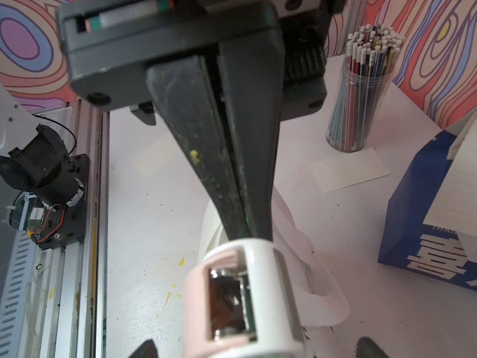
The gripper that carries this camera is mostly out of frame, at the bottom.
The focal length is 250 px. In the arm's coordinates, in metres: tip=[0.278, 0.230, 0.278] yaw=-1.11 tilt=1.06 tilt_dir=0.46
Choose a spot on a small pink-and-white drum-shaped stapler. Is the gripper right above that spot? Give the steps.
Small pink-and-white drum-shaped stapler: pixel (246, 315)
Spot straight below the gripper: (261, 352)
Offset right in the image ≈ -0.004 m
Offset up in the image ≈ 0.007 m
Image right, in the arm's axes = (cos(yaw), sin(yaw)) = (cos(-1.11), sin(-1.11)) = (0.445, -0.896)
Image up, in the arm's axes = (-sin(yaw), cos(yaw)) = (0.896, 0.445)
Move = offset right · image right + offset up · image up = -0.004 · (0.445, -0.896) + 0.007 · (0.896, 0.445) = (0.004, 0.007) m
New position = tip + move = (0.278, 0.230) + (0.004, 0.007) = (0.282, 0.237) m
Distance to move = √(0.004² + 0.007²) = 0.008 m
Lined up (within 0.02 m)? 0.008 < 0.02, so yes
